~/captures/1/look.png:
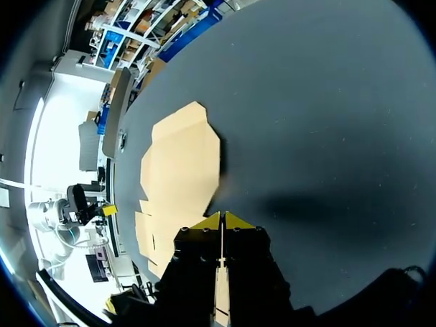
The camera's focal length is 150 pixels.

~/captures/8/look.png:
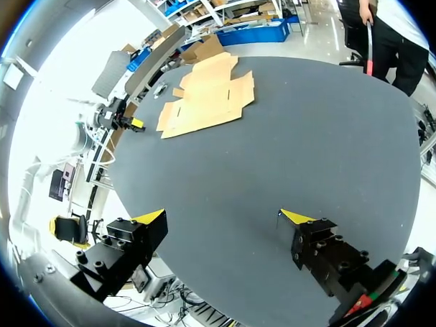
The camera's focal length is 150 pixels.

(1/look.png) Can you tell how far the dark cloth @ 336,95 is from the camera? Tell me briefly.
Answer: That's 10.4 cm.
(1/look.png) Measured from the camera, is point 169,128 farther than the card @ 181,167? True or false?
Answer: true
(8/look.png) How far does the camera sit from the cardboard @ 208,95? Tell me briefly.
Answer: 45.5 cm, roughly.
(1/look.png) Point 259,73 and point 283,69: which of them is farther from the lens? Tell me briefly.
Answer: The more distant is point 259,73.
